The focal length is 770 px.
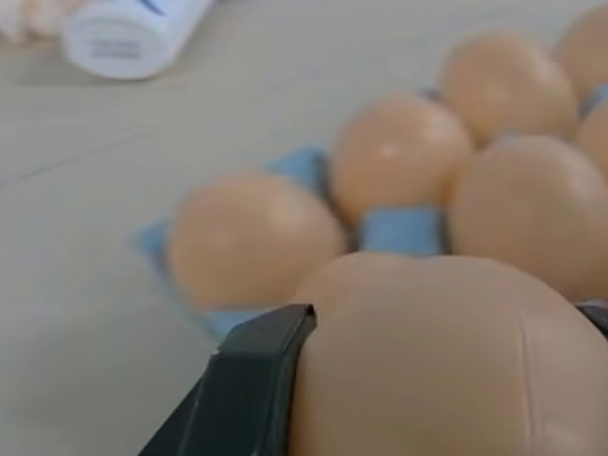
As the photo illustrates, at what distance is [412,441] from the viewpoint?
69 mm

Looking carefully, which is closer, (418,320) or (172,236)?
(418,320)

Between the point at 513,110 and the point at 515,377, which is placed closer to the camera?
the point at 515,377

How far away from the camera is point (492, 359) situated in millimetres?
73

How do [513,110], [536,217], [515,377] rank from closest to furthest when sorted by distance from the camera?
[515,377] → [536,217] → [513,110]

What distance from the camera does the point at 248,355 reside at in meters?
0.080

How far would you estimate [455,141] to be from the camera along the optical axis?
19.1 cm

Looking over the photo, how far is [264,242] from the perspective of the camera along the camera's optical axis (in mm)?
167

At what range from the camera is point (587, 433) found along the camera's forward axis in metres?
0.068

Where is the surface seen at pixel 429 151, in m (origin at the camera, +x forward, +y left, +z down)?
(0.187, -0.031, -0.019)

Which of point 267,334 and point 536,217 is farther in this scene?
point 536,217

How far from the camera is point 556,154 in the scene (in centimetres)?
17.1

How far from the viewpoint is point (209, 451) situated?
67 mm

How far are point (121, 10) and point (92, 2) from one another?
17 millimetres

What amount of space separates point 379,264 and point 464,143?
4.7 centimetres

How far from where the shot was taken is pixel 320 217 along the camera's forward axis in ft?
0.587

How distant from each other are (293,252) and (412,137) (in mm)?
45

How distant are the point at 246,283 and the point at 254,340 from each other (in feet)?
0.268

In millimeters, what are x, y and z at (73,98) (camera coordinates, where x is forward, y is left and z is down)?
(326, 92, -52)

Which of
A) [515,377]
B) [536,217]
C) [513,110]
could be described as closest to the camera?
[515,377]

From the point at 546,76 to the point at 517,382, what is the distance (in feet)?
0.557

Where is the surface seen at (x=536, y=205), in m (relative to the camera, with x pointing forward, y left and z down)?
(0.164, -0.051, -0.005)
